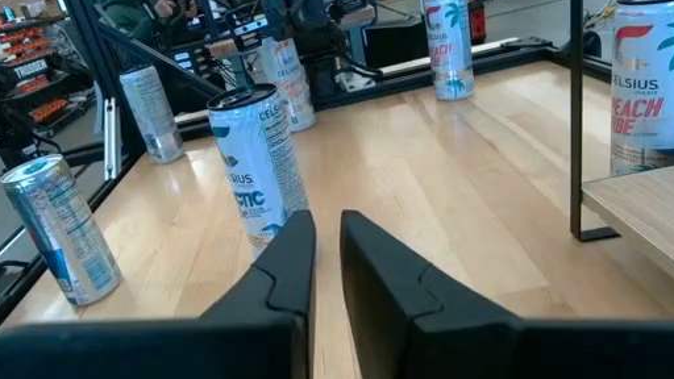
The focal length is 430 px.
Query: How far are you from the can located at x=41, y=187? Measure from the fingertips. I need it in cm. Roughly is fine. Tell me briefly.
Result: Roughly 32 centimetres.
Query: Distance between end-effector fingertips and the pale canned beverage located at x=249, y=117? I need it in cm. Roughly is fine. Tell me briefly.
Result: I'd put it at 20 centimetres.
